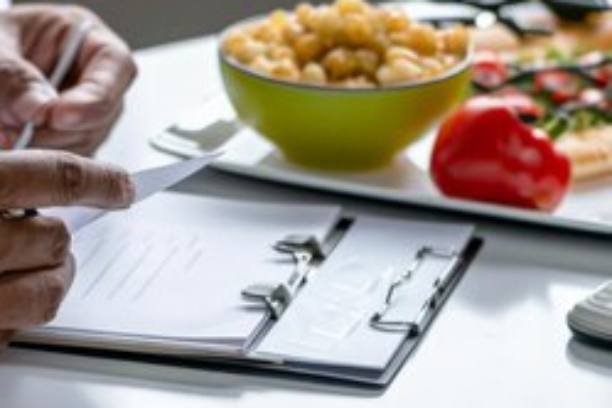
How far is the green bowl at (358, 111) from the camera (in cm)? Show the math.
Endpoints: (218, 50), (468, 88)
Real span ≈ 17.5 cm
Apparent span = √((468 - 218)² + (88 - 50)²) = 253 px
Focal length ≈ 2140 px
Distance = focal length × real span / apparent span = 2140 × 17.5 / 253 = 148.0 cm
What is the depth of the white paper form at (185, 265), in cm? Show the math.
Endpoints: (33, 341), (339, 209)
Real span ≈ 20.8 cm
Apparent span = √((339 - 33)² + (341 - 209)²) = 333 px
Distance = focal length × real span / apparent span = 2140 × 20.8 / 333 = 133.7 cm
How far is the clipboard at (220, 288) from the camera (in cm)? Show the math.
Endpoints: (72, 239), (458, 283)
Real span ≈ 23.8 cm
Apparent span = √((458 - 72)² + (283 - 239)²) = 388 px
Distance = focal length × real span / apparent span = 2140 × 23.8 / 388 = 131.3 cm
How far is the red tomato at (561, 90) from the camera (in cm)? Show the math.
Endpoints: (534, 87), (582, 87)
Real span ≈ 3.5 cm
Apparent span = 582 - 534 = 48 px
Distance = focal length × real span / apparent span = 2140 × 3.5 / 48 = 156.0 cm
